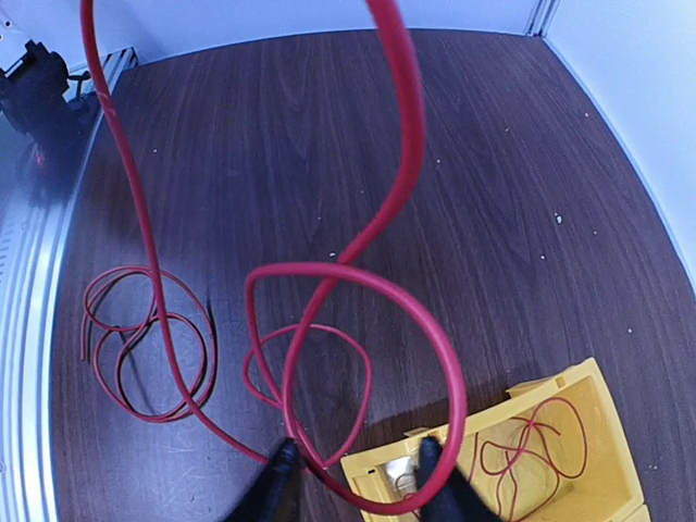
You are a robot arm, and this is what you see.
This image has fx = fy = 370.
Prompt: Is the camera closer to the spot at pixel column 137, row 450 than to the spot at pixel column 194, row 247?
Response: Yes.

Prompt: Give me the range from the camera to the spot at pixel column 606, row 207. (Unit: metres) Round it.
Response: 0.36 m.

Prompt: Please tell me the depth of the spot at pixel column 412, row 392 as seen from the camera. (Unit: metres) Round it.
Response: 0.27 m.

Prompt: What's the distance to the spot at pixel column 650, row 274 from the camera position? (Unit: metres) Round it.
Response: 0.32 m.

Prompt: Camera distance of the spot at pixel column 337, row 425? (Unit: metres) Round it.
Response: 0.26 m.

